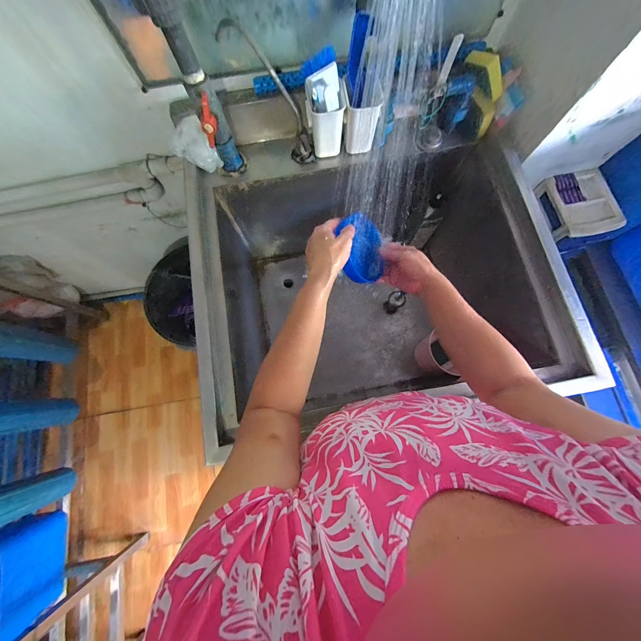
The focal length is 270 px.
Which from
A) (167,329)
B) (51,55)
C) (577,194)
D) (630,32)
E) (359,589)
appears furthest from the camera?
(167,329)

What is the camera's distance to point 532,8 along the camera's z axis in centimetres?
47.5

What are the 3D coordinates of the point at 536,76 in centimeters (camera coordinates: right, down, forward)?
(40.8, -46.0, 50.9)

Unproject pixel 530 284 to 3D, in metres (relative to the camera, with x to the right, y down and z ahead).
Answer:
(0.417, -0.072, 0.535)

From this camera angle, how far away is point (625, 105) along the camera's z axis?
48.8 centimetres

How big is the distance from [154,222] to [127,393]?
2.781ft

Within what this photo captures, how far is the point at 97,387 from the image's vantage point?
1284mm

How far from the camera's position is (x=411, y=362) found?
0.854 meters

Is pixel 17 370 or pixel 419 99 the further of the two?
pixel 17 370

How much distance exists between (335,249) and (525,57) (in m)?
0.564

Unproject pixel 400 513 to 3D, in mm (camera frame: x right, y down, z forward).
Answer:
(53, 128, 179)

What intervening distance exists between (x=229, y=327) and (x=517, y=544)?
50.1 centimetres

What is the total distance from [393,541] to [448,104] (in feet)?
2.445

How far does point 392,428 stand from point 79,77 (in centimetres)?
84.2

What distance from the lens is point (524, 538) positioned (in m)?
0.161

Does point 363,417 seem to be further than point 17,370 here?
No

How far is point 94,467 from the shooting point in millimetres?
1191

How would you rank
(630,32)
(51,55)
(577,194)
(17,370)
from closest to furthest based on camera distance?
(630,32) → (51,55) → (577,194) → (17,370)

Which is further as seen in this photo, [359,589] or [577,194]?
[577,194]

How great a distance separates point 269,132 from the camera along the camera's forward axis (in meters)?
0.602

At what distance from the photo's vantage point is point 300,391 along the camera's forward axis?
368 mm

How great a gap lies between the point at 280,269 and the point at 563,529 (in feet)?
2.992

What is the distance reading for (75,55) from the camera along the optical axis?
1.622 feet
